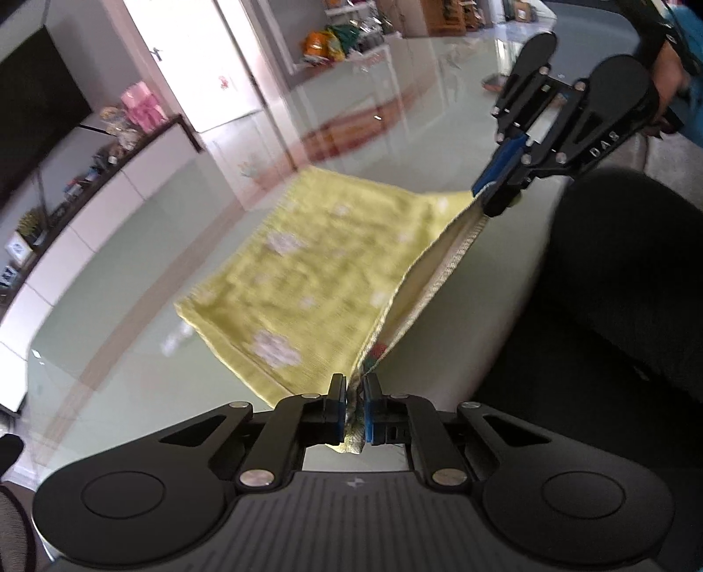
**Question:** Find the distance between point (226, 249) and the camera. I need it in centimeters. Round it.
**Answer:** Maybe 33 centimeters.

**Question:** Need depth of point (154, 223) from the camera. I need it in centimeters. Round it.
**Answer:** I'd say 45 centimeters.

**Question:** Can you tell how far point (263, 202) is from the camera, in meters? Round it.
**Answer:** 0.37 meters from the camera.

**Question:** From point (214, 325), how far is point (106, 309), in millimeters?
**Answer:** It comes to 236 millimeters.

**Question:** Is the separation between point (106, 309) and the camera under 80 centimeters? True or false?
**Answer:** true

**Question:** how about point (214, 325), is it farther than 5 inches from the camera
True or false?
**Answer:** true

